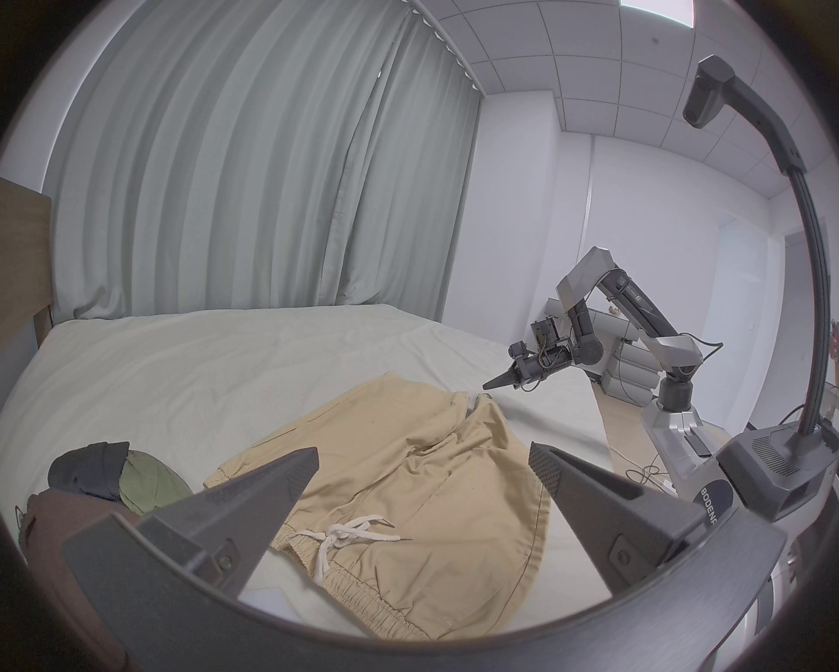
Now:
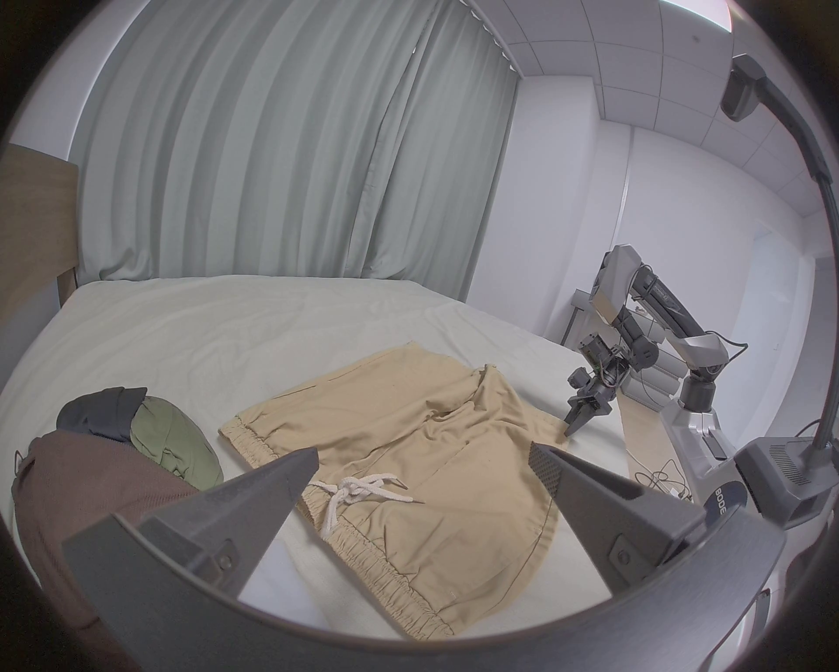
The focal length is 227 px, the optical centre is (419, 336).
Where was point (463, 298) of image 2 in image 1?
[438, 317]
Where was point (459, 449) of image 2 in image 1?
[443, 480]
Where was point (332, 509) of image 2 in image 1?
[322, 555]
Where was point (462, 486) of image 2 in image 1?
[448, 518]
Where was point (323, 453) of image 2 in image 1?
[307, 501]
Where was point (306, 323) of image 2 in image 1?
[281, 360]
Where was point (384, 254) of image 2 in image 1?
[357, 280]
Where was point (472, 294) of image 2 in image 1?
[447, 312]
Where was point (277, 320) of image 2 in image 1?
[252, 359]
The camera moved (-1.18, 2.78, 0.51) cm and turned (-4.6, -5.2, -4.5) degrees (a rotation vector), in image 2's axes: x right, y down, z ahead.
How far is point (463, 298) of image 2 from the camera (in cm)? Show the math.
Match in image 1: (438, 317)
Lens distortion: small
Without the rotation = (438, 317) rotated by (4.6, 5.2, 4.5) degrees = (461, 301)
Shift in y = 301 − 298 = 3 px, too small to triangulate
Estimated depth ≈ 231.3 cm
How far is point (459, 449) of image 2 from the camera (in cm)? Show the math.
Match in image 1: (443, 480)
Lens distortion: too large to triangulate
Estimated depth ≈ 30.7 cm
